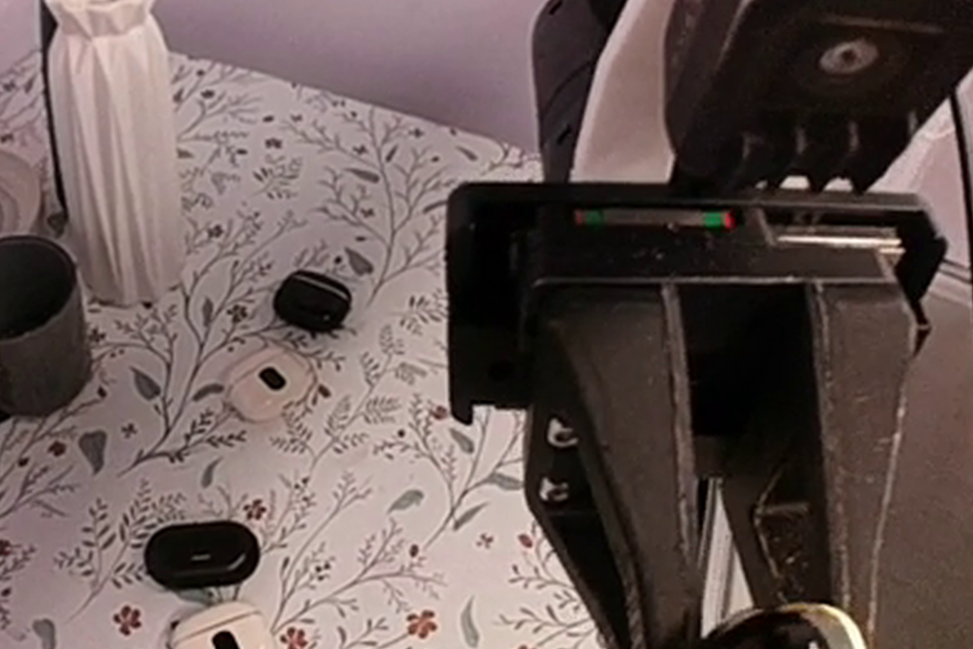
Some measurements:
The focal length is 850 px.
(1) teleop here, will the black pod seen at 186,553 fit between the pads at 0.63 inches open? (yes/no)
Solution: no
(2) Estimate the distance from the camera to the black pod seen at 186,553.
Solution: The depth of the black pod seen at 186,553 is 17.7 inches.
